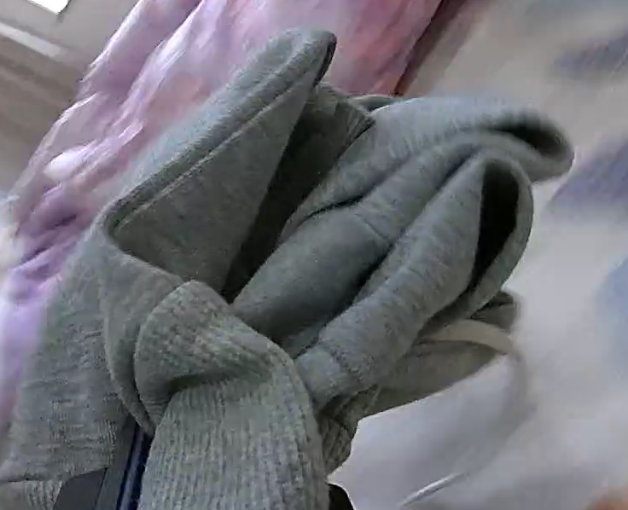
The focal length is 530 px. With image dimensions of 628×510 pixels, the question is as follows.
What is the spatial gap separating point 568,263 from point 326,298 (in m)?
0.243

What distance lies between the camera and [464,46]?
45.4 centimetres

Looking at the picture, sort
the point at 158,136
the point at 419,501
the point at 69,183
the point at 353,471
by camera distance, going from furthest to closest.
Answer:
the point at 69,183, the point at 158,136, the point at 353,471, the point at 419,501

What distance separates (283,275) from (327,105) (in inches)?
1.82

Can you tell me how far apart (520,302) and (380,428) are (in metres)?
0.127

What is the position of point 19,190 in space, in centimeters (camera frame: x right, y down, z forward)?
(-84.8, -20.7, 136.0)

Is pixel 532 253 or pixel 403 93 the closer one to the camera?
pixel 532 253

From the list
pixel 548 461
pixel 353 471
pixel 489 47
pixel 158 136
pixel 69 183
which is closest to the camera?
pixel 548 461

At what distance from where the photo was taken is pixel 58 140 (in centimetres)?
123.5

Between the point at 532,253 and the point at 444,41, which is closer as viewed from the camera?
the point at 532,253

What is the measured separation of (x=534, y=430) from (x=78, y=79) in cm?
321.8

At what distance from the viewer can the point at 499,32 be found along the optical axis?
0.424m

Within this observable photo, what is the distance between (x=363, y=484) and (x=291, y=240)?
28.0cm

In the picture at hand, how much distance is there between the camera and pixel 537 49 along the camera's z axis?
0.381 m

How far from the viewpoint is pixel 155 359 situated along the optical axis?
85 millimetres

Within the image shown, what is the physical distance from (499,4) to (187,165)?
44.8 centimetres

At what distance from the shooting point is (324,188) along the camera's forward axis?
0.112m

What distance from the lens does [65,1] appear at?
2.599 metres

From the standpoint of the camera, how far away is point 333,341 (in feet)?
0.315

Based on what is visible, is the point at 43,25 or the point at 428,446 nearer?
the point at 428,446

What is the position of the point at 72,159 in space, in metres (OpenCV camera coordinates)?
(-0.407, -0.174, 0.830)

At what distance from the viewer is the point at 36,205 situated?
126.9 centimetres

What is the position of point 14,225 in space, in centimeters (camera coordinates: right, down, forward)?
(-89.7, -10.6, 140.8)
